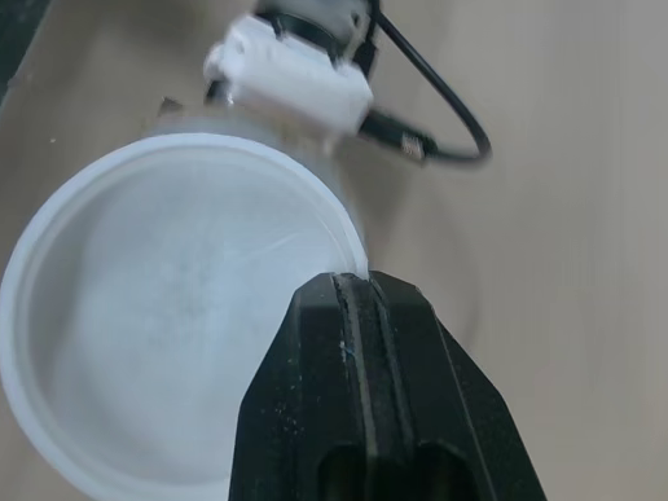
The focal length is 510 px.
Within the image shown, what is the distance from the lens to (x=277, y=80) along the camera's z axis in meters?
0.152

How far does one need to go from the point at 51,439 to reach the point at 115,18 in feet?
0.822

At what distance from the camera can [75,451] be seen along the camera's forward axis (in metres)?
0.086

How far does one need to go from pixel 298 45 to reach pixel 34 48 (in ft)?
0.550

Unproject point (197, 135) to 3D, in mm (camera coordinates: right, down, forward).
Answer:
(-26, -22, 95)

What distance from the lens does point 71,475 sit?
0.274 feet

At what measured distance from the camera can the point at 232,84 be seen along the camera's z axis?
152mm

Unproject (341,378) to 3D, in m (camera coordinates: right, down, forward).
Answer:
(0.001, 0.016, 0.062)

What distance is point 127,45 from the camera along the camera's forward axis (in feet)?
0.863

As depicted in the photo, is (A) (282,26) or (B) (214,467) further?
(A) (282,26)

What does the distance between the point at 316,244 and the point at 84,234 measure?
1.79 inches

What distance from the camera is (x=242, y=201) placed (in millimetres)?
103

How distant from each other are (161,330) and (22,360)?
0.026m

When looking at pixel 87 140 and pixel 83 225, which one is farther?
pixel 87 140

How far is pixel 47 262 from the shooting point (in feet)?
0.294

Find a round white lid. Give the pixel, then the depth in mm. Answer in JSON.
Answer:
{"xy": [165, 306], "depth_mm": 103}

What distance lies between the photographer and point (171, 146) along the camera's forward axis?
9.4cm
